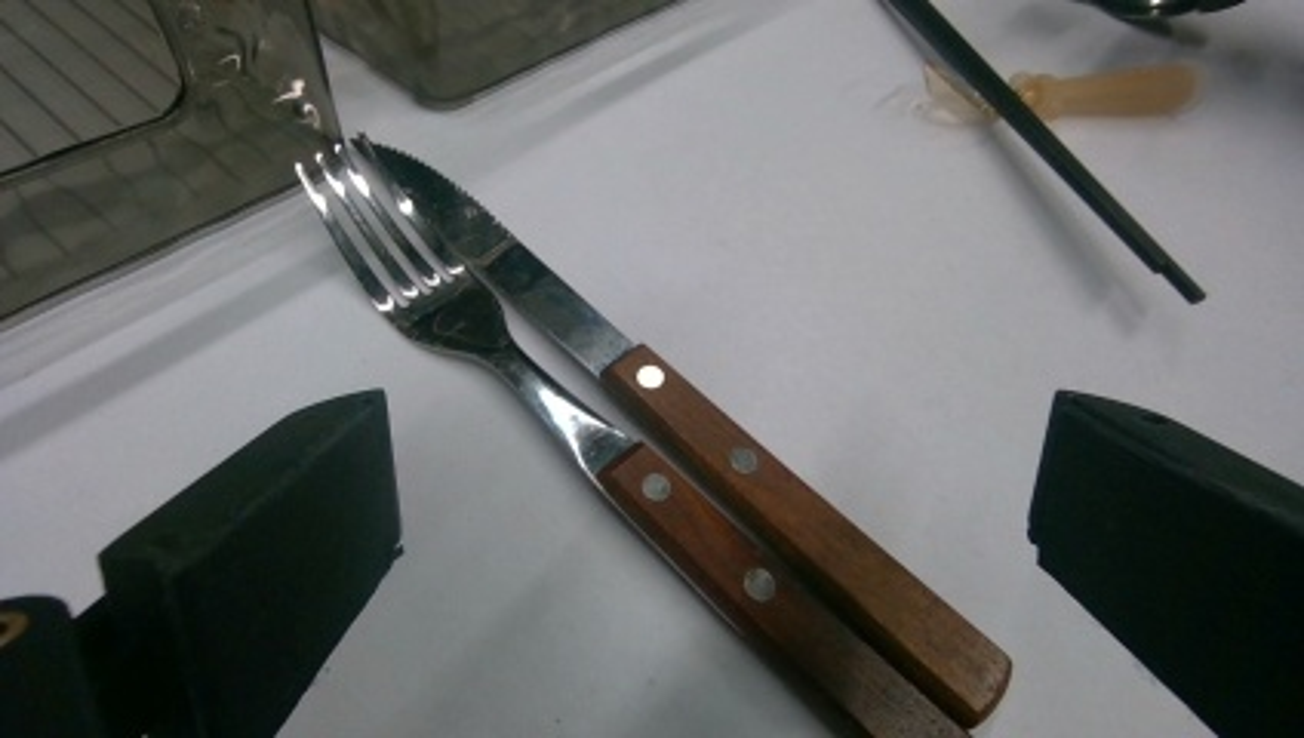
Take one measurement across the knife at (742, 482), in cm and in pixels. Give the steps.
True span ≈ 17.7 cm
Endpoints: (403, 190), (995, 699)
Apparent span = √((995 − 403)² + (699 − 190)²) = 781 px
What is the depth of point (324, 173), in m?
0.182
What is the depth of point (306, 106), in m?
0.169
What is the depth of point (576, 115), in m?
0.216
